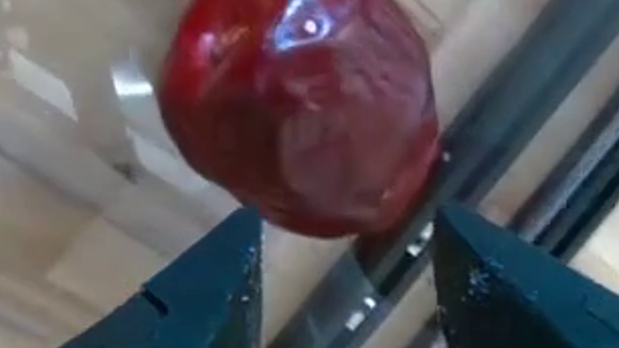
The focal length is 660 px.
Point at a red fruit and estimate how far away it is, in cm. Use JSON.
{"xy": [296, 88], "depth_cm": 15.5}
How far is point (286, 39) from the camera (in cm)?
15.6
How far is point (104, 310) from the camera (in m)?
0.23
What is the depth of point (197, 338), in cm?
6.4
